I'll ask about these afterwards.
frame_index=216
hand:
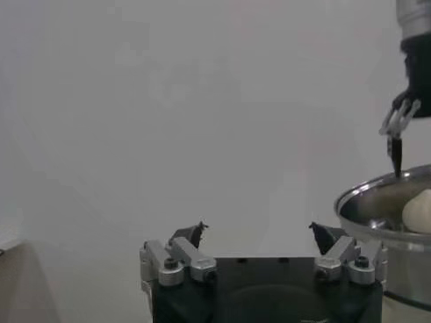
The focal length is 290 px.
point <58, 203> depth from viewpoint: 25.9 inches.
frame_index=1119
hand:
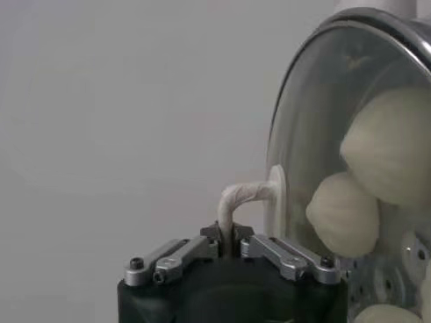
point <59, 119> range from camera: 17.6 inches.
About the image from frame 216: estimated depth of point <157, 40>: 23.4 inches.
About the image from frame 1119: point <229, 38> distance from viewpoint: 18.4 inches.
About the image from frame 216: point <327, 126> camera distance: 23.3 inches.
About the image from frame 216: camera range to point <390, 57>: 22.2 inches.
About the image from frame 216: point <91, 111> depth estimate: 24.6 inches.
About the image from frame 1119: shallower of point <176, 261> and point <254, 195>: Point <176, 261>.
